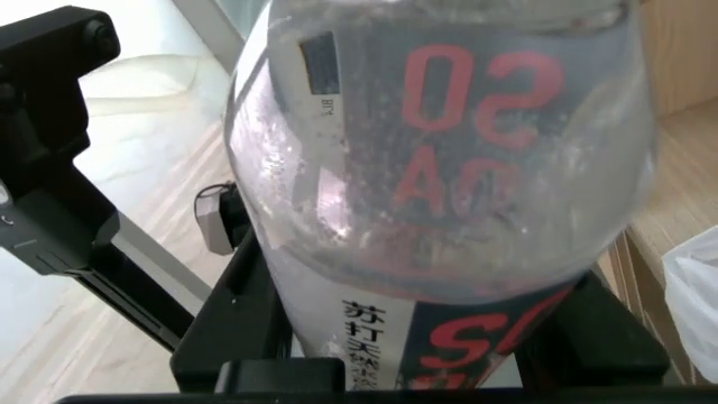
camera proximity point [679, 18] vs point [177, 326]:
point [177, 326]
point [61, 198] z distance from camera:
24.6 centimetres
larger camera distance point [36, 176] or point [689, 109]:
point [689, 109]
